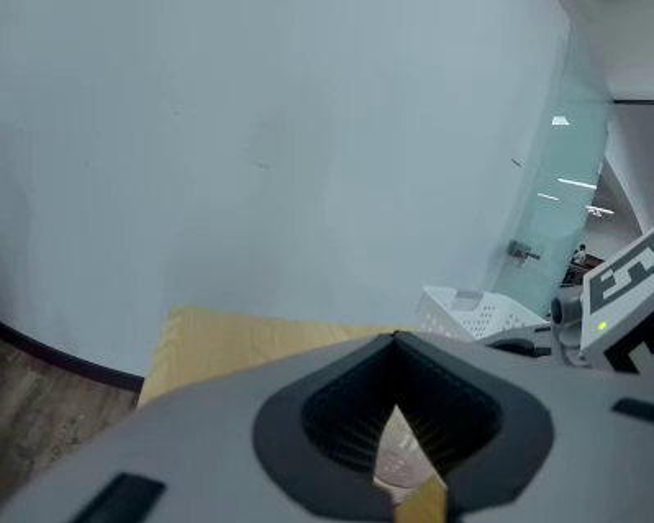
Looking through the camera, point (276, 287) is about 0.877 metres away.
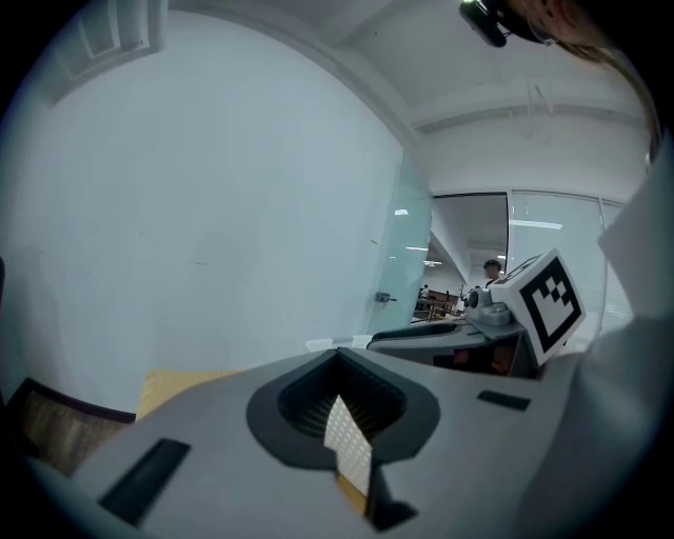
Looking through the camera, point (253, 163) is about 0.603 metres away.
